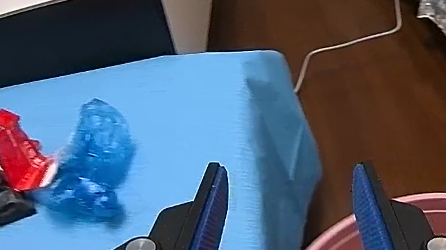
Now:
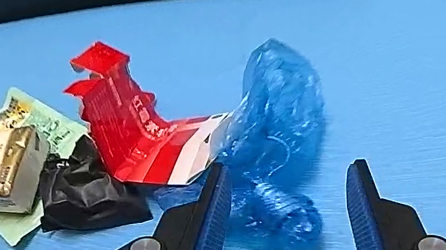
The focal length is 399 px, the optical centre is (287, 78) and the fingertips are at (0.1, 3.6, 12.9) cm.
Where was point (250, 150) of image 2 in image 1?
[77, 160]
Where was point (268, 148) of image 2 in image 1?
[89, 160]
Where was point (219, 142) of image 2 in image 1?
[61, 158]
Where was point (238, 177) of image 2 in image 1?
[72, 176]
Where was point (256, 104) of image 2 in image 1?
[79, 135]
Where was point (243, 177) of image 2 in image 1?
[73, 176]
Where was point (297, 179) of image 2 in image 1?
[110, 179]
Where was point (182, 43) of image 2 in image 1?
[57, 106]
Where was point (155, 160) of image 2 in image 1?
[36, 177]
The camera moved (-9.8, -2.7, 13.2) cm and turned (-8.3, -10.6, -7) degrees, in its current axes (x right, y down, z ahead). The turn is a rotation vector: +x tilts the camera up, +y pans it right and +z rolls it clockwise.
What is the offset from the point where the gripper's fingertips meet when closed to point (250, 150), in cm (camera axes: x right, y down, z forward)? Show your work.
Match in image 1: (77, 160)
Lens distortion: too large to triangulate
Estimated depth ≈ 17.5 cm
Right of the camera = (x - centre x) × depth / focal length = (250 - 287) × 17.5 / 399 = -1.6 cm
Down from the camera = (y - centre y) × depth / focal length = (150 - 78) × 17.5 / 399 = 3.2 cm
Offset = (right, down, depth) - fingertips = (-1.6, 3.2, 17.5) - (0.1, 3.6, 12.9) = (-1.7, -0.4, 4.6) cm
Would closing now pinch that exact spot? no
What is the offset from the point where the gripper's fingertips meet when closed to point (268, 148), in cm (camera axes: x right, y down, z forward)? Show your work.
Match in image 1: (89, 160)
Lens distortion: too large to triangulate
Estimated depth ≈ 18.1 cm
Right of the camera = (x - centre x) × depth / focal length = (268 - 287) × 18.1 / 399 = -0.9 cm
Down from the camera = (y - centre y) × depth / focal length = (148 - 78) × 18.1 / 399 = 3.2 cm
Offset = (right, down, depth) - fingertips = (-0.9, 3.2, 18.1) - (0.1, 3.6, 12.9) = (-1.0, -0.4, 5.2) cm
Would closing now pinch that exact spot? no
